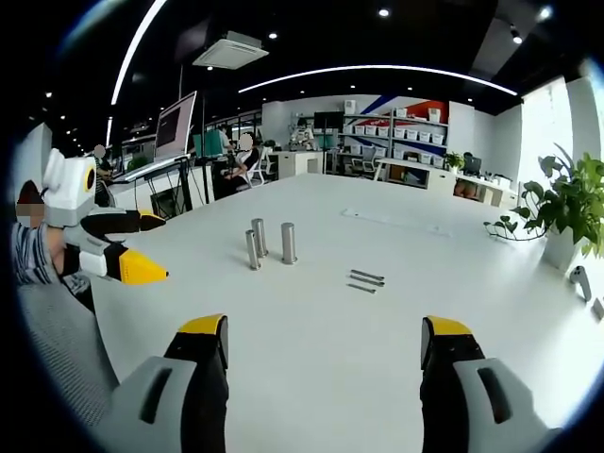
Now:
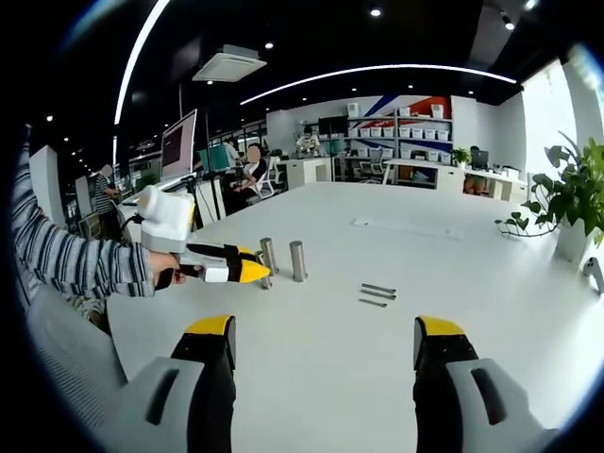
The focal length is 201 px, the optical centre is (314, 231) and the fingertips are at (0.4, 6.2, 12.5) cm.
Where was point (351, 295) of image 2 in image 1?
[340, 281]
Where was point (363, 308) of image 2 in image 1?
[352, 294]
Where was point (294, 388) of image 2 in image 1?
[283, 371]
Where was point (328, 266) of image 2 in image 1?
[318, 251]
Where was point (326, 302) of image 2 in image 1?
[315, 285]
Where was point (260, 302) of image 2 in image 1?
[249, 283]
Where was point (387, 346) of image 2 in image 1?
[376, 331]
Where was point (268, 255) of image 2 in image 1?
[258, 236]
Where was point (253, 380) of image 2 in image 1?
[243, 365]
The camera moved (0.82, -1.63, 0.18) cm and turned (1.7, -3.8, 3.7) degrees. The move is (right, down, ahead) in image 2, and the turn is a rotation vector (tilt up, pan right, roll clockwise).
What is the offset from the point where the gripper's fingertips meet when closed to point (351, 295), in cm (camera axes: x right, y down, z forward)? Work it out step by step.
Same point in image 1: (340, 281)
Lens distortion: too large to triangulate
Depth: about 27.6 cm
Right of the camera: about 5.4 cm
Down from the camera: about 9.4 cm
From the fingertips = (right, down, depth) - fingertips = (5.4, 9.4, 27.6) - (0.4, 6.2, 12.5) = (5.0, 3.2, 15.1) cm
Would the fingertips close on that exact spot? no
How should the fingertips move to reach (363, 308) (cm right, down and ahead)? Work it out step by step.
Same point in image 1: (352, 294)
Lens distortion: too large to triangulate
Depth: about 24.8 cm
Right of the camera: about 6.6 cm
Down from the camera: about 10.4 cm
From the fingertips = (right, down, depth) - fingertips = (6.6, 10.4, 24.8) - (0.4, 6.2, 12.5) = (6.2, 4.2, 12.3) cm
Would the fingertips close on that exact spot? no
